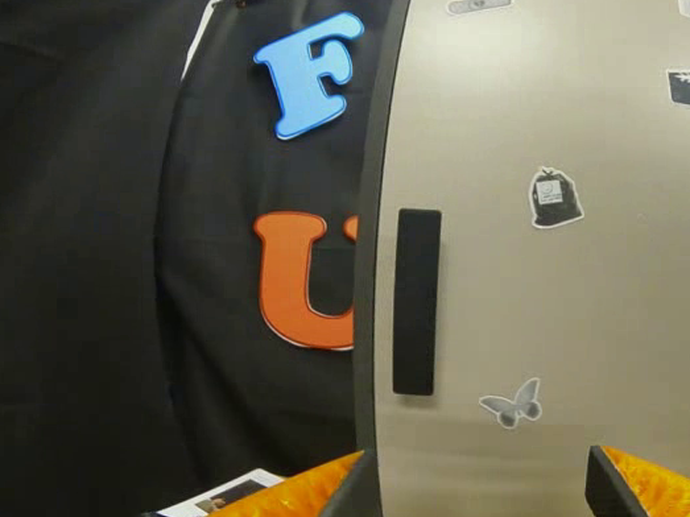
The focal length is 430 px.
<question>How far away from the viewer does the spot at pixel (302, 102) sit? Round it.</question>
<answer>90 cm or so.</answer>
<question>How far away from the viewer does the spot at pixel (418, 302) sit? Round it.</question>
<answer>29 cm or so.</answer>
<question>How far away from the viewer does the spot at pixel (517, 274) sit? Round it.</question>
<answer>29 cm or so.</answer>
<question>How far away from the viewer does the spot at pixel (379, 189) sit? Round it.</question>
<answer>32 cm or so.</answer>
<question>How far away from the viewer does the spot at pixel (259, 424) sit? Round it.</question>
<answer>87 cm or so.</answer>
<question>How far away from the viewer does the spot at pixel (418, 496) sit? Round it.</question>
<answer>31 cm or so.</answer>
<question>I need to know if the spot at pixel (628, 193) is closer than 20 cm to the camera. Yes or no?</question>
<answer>No.</answer>
